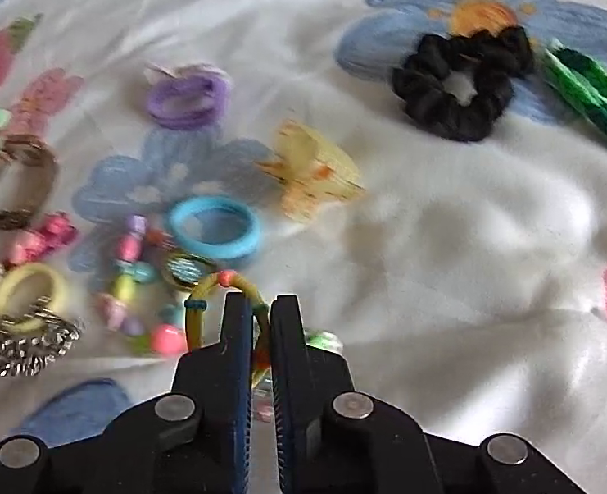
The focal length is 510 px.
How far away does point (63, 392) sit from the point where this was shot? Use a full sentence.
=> The distance between the lens and point (63, 392) is 17.7 cm.
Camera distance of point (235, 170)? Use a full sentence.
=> Relative to the camera, point (235, 170) sits at a depth of 23.8 cm.
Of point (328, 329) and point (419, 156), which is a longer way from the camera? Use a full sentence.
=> In this photo, of point (328, 329) and point (419, 156), the more distant one is point (419, 156).
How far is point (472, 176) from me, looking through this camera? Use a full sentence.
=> The estimated depth of point (472, 176) from the camera is 21.0 cm.
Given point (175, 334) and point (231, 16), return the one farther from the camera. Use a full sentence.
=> Of point (175, 334) and point (231, 16), the camera is farther from point (231, 16).
